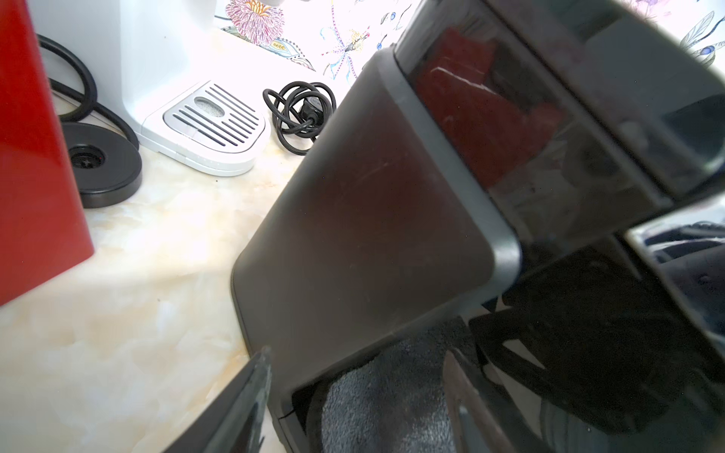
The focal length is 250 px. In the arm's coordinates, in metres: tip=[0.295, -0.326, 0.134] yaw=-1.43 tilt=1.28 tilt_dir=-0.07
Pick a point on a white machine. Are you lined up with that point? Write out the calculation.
White machine: pixel (139, 43)
Where the gripper would land if lowered straight down: (251, 410)
Error right in the picture ≈ -0.156 m
Error up in the picture ≈ 0.181 m
Picture right, in the arm's axes = (cos(yaw), sin(yaw)) = (cos(-1.43), sin(-1.43)) = (0.140, -0.990)
Picture up, in the arm's axes = (-sin(yaw), cos(yaw)) = (0.990, 0.140)
Move = error right × picture right + error up × picture up = -0.156 × (0.140, -0.990) + 0.181 × (0.990, 0.140) = (0.157, 0.180) m
New position = tip + move = (0.295, -0.326) + (0.157, 0.180) = (0.452, -0.146) m
Length of the move = √(0.157² + 0.180²) = 0.239 m
Lined up (within 0.02 m)? 0.239 ≥ 0.02, so no
